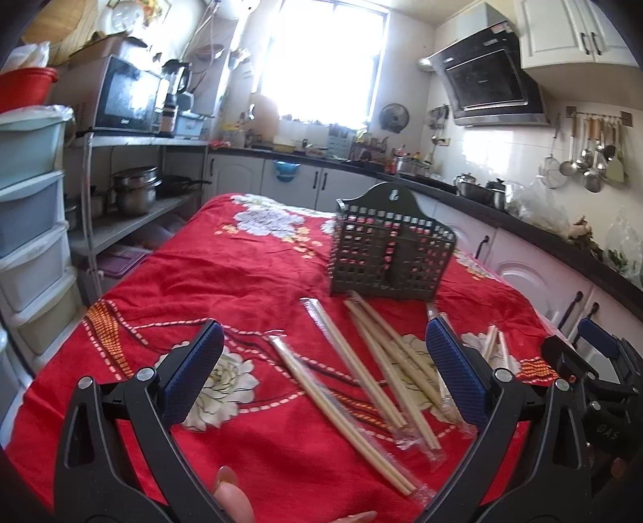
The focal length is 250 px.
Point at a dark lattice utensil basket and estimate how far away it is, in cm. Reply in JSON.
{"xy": [392, 251], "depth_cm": 33.6}
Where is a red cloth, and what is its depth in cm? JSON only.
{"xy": [231, 267], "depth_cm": 33.7}
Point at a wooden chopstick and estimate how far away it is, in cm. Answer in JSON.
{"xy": [349, 431], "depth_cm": 15.1}
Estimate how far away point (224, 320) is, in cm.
24.2
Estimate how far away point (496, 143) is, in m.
1.18
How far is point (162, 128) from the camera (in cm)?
89.6
